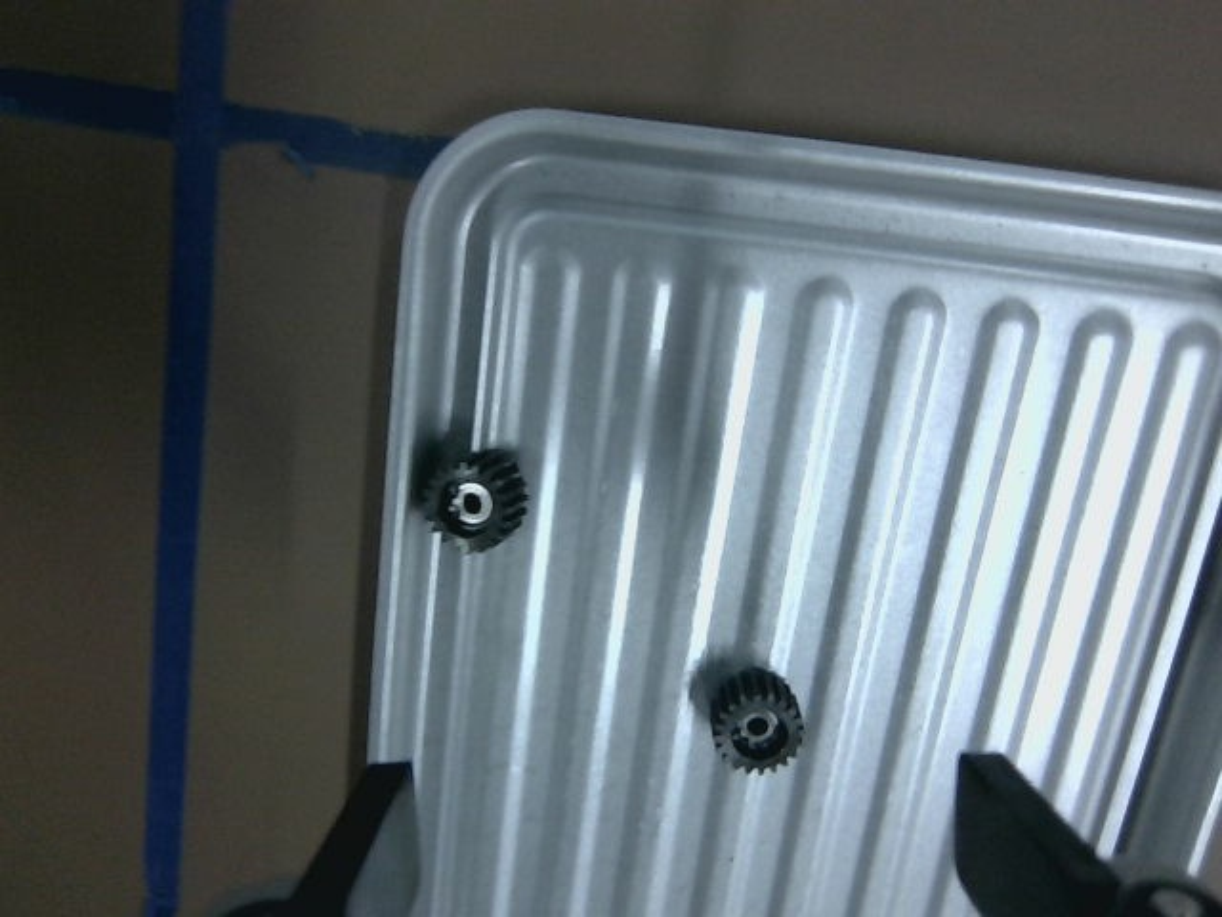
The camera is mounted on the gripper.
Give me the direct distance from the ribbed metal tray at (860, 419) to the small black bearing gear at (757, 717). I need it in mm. 75 millimeters
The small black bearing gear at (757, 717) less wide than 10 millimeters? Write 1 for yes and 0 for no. 0
